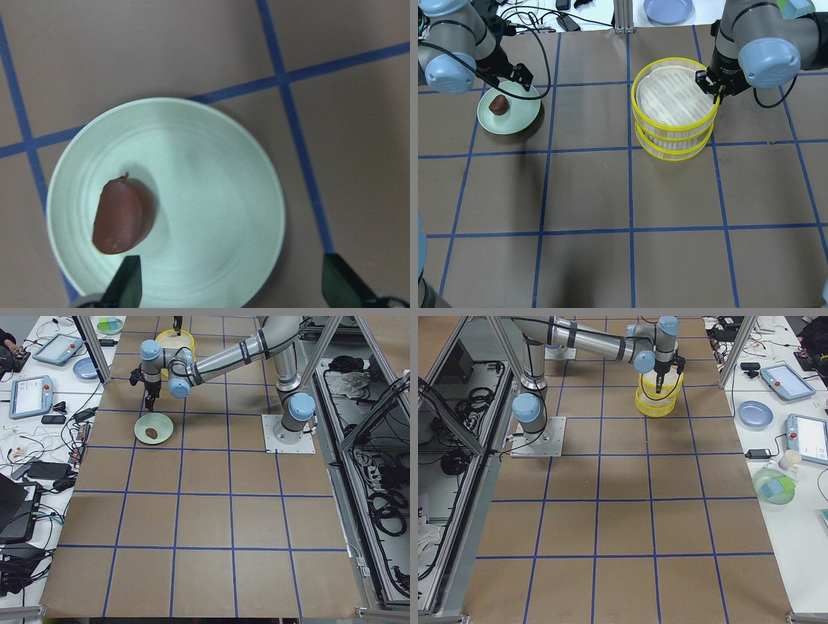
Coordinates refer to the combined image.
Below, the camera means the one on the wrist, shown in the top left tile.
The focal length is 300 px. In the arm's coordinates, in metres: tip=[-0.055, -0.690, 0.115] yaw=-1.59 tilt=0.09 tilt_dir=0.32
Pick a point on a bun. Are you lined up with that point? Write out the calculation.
Bun: pixel (118, 216)
Going straight down, the gripper lands at: (224, 215)
Offset right in the image ≈ -0.083 m
Offset up in the image ≈ 0.008 m
Image right, in the arm's axes = (cos(yaw), sin(yaw)) = (cos(-1.59), sin(-1.59)) = (-0.019, -1.000)
Image up, in the arm's axes = (-sin(yaw), cos(yaw)) = (1.000, -0.019)
Move = offset right × image right + offset up × image up = -0.083 × (-0.019, -1.000) + 0.008 × (1.000, -0.019) = (0.010, 0.083) m
Goal = tip + move = (-0.055, -0.690) + (0.010, 0.083) = (-0.045, -0.607) m
Distance to move = √(0.010² + 0.083²) = 0.084 m
Lined up (within 0.02 m)? 0.084 ≥ 0.02, so no
